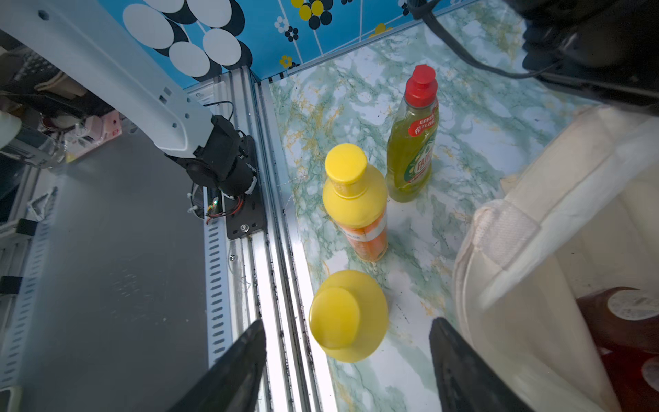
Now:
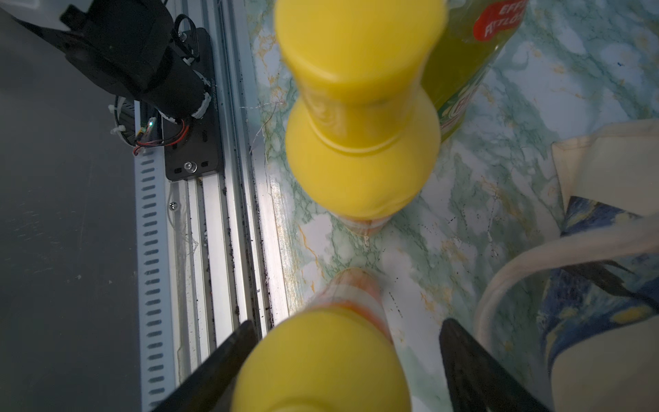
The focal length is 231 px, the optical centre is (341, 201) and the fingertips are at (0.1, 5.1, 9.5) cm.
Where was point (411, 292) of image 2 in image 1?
[413, 302]
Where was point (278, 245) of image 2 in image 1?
[309, 278]
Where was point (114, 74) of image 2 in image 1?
[210, 175]
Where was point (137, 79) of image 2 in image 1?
[221, 176]
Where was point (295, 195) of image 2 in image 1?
[319, 239]
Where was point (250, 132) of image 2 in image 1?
[283, 199]
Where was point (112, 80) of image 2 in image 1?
[207, 178]
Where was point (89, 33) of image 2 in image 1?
[204, 157]
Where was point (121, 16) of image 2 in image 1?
[217, 144]
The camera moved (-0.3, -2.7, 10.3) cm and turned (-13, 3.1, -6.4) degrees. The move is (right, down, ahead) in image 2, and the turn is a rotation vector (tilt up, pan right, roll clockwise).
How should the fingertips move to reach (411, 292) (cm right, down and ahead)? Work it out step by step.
Same point in image 1: (413, 302)
Lens distortion: small
Corrected for the turn = (413, 302) rotated by (13, -3.1, 6.4) degrees = (387, 249)
Shift in y = 249 − 292 = -43 px
Pixels from centre = 249 − 201 = 48 px
Depth = (focal length × move down − pixels from centre × move ahead) ÷ shift = (231 × (-2.7) − 48 × 10.3) ÷ (-43) = (-623.7 − 494.4) ÷ (-43) = -1118.1 ÷ (-43) = 26.0 cm
Right of the camera ≈ 7.8 cm
Down from the camera ≈ 9.5 cm
Offset = (right, down, depth) − fingertips = (7.8, 9.5, 26.0) − (0.1, 5.1, 9.5) = (7.7, 4.4, 16.5) cm
Is that point where the fingertips would close? no
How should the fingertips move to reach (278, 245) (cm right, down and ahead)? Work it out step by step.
Same point in image 1: (309, 278)
Lens distortion: small, but non-square pixels can throw off triangulation
Estimated depth ≈ 26.7 cm
Right of the camera ≈ -7.4 cm
Down from the camera ≈ 4.7 cm
Offset = (right, down, depth) − fingertips = (-7.4, 4.7, 26.7) − (0.1, 5.1, 9.5) = (-7.5, -0.4, 17.2) cm
Is that point where the fingertips would close? no
